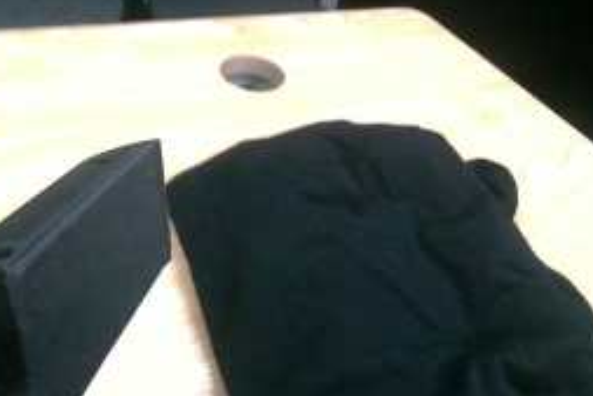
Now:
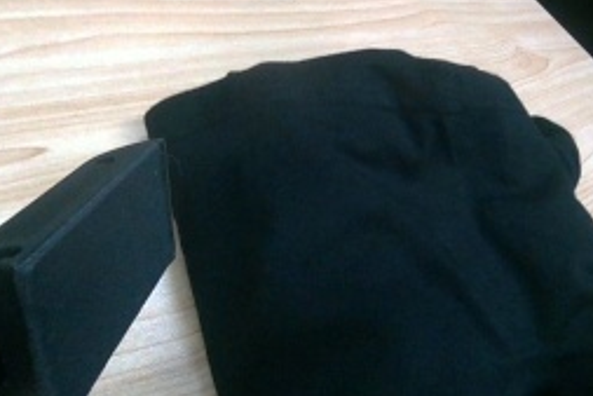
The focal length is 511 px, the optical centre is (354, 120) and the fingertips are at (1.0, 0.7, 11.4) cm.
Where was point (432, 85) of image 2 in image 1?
[367, 142]
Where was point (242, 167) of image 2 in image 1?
[227, 213]
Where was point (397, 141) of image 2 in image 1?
[343, 185]
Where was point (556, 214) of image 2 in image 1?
[479, 228]
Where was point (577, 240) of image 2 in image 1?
[496, 245]
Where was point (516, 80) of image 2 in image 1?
[473, 131]
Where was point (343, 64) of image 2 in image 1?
[300, 134]
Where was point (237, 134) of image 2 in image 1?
[223, 191]
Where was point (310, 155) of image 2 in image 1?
[275, 199]
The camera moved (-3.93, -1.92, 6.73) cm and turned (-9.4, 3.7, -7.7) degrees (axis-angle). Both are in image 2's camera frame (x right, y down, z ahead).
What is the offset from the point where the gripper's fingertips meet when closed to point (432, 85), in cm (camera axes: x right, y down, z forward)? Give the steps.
Same point in image 1: (367, 142)
Lens distortion: small
Corrected for the turn = (367, 142) rotated by (9.4, -3.7, 7.7) degrees = (337, 57)
Shift in x = 337 - 432 = -95 px
Pixels from centre = 337 - 354 = -17 px
Depth = (focal length × move right - pixels from centre × move ahead) / shift = (511 × (-3.93) - (-17) × 6.73) / (-95) = (-2008.23 - (-114.41)) / (-95) = -1893.82 / (-95) = 19.9 cm
Right of the camera = (x - centre x) × depth / focal length = (432 - 354) × 19.9 / 511 = 3.0 cm
Down from the camera = (y - centre y) × depth / focal length = (85 - 120) × 19.9 / 511 = -1.4 cm
Offset = (right, down, depth) - fingertips = (3.0, -1.4, 19.9) - (1.0, 0.7, 11.4) = (2.0, -2.1, 8.5) cm
Between the fingers? no
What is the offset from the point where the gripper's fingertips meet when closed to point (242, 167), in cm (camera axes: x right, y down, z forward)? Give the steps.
Same point in image 1: (227, 213)
Lens distortion: small
Corrected for the turn = (227, 213) rotated by (9.4, -3.7, 7.7) degrees = (188, 109)
Shift in y = 109 - 167 = -58 px
Pixels from centre = 109 - 120 = -11 px
Depth = (focal length × move down - pixels from centre × move ahead) / shift = (511 × (-1.92) - (-11) × 6.73) / (-58) = (-981.12 - (-74.03)) / (-58) = -907.09 / (-58) = 15.6 cm
Right of the camera = (x - centre x) × depth / focal length = (242 - 354) × 15.6 / 511 = -3.4 cm
Down from the camera = (y - centre y) × depth / focal length = (167 - 120) × 15.6 / 511 = 1.4 cm
Offset = (right, down, depth) - fingertips = (-3.4, 1.4, 15.6) - (1.0, 0.7, 11.4) = (-4.4, 0.7, 4.2) cm
Between the fingers? no
